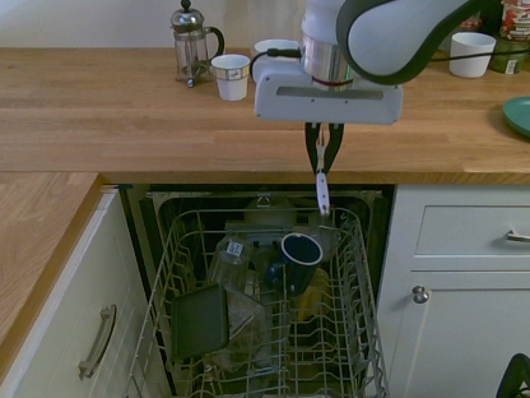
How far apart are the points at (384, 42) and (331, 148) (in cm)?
27.5
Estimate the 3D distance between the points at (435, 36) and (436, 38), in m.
0.003
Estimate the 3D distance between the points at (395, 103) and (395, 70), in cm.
19.2
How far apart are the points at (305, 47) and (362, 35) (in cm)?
15.7
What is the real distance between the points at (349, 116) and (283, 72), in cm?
11.4
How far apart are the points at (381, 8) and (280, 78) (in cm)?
21.2
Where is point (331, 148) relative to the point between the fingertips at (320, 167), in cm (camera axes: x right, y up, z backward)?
1.4, 2.4, 3.8
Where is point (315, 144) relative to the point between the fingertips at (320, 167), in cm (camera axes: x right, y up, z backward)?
-1.1, 2.9, 4.3
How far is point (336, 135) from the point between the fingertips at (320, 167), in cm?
7.0
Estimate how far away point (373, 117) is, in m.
0.703
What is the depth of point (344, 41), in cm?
50.5
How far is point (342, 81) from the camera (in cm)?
65.1
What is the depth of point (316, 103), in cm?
68.6
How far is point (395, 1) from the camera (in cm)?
46.2
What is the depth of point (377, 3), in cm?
46.9
